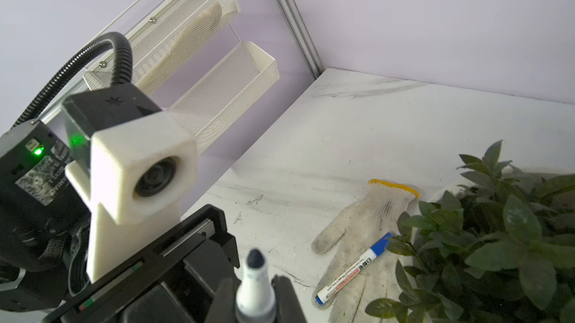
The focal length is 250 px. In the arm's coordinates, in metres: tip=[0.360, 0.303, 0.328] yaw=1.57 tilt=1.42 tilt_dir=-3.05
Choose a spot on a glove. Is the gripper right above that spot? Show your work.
Glove: pixel (366, 220)
Going straight down, the gripper lands: below the image
Error right in the image ≈ 0.035 m
Error up in the image ≈ 0.209 m
Image right, in the arm's axes = (cos(yaw), sin(yaw)) = (cos(1.57), sin(1.57)) = (0.001, 1.000)
Image up, in the arm's axes = (-sin(yaw), cos(yaw)) = (-1.000, 0.001)
Move = error right × image right + error up × image up = 0.035 × (0.001, 1.000) + 0.209 × (-1.000, 0.001) = (-0.209, 0.035) m
Target = tip + move = (0.360, 0.303) + (-0.209, 0.035) = (0.151, 0.338) m
Length of the move = √((-0.209)² + 0.035²) = 0.212 m
Lined up (within 0.02 m)? 0.212 ≥ 0.02, so no
